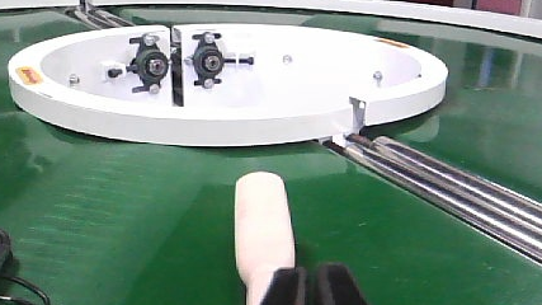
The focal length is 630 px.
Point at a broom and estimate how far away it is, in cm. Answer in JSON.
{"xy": [264, 233], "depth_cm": 40.7}
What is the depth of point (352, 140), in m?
0.743
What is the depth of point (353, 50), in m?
1.169
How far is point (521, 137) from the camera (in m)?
0.790
